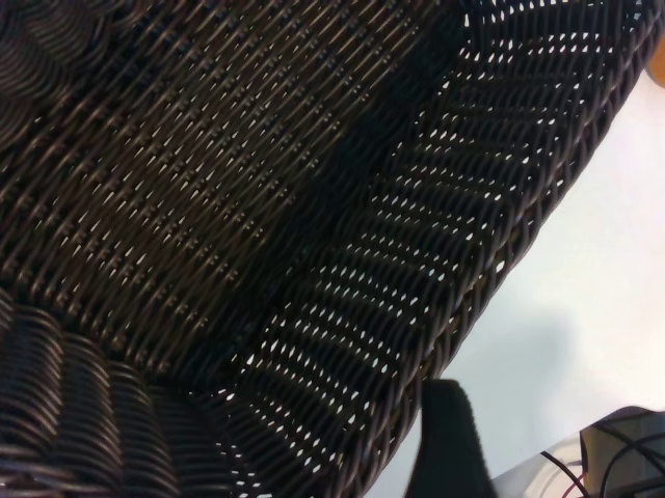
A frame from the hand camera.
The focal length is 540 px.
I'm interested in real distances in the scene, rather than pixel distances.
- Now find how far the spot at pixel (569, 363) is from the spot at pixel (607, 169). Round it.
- 10 cm
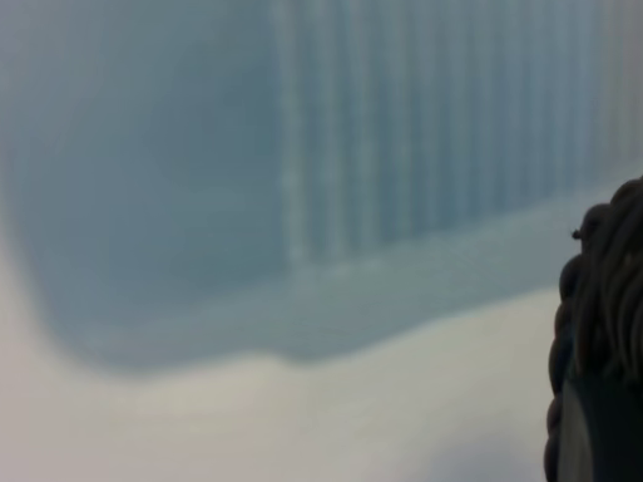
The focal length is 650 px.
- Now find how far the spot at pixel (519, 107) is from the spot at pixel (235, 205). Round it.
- 7 cm
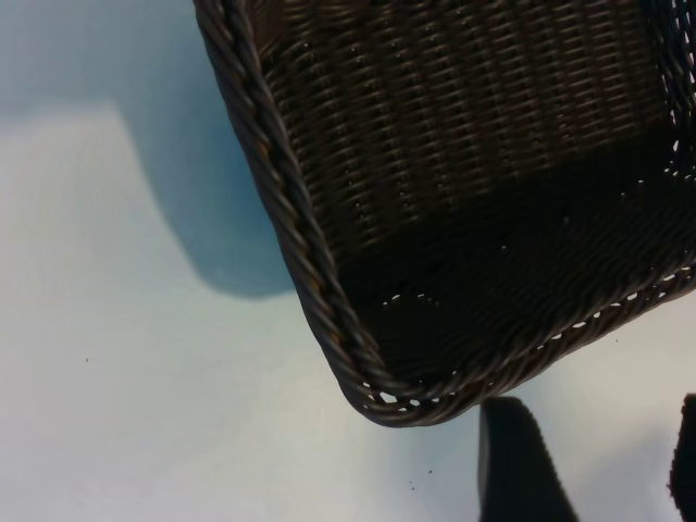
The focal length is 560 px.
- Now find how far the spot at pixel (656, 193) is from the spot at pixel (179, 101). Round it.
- 19 cm
